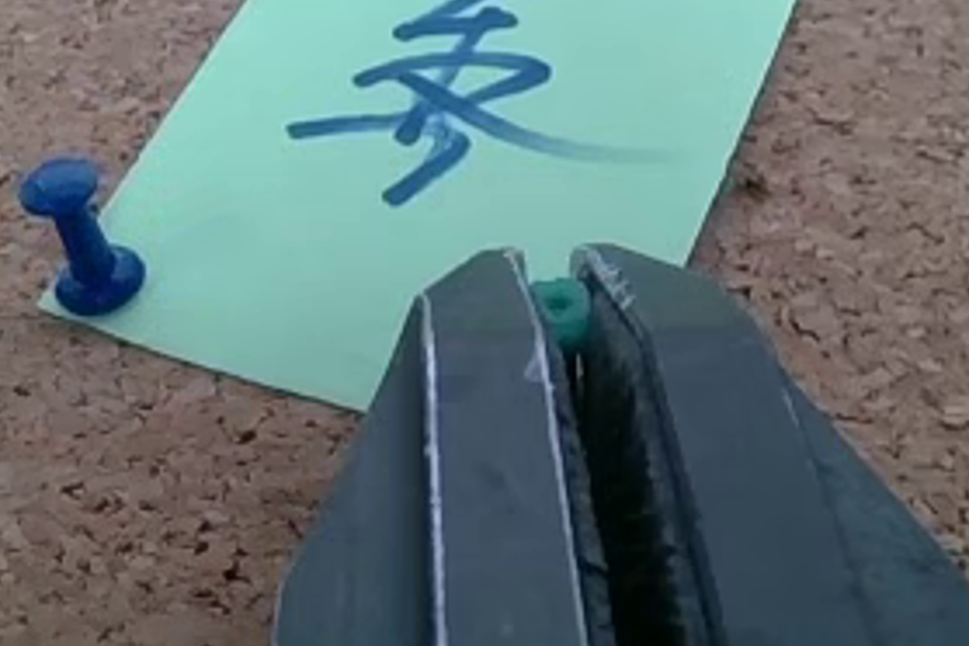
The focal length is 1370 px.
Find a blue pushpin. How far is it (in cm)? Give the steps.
Location: (98, 279)
Opposite edges: (42, 165), (114, 308)
Size in the image = √((114 - 42)² + (308 - 165)²) = 160 px
Actual size ≈ 1.4 cm
Depth = focal length × actual size / size in the image = 1370 × 1.4 / 160 = 12.0 cm
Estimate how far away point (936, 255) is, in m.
0.112
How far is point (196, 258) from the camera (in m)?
0.122
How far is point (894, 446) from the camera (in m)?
0.102
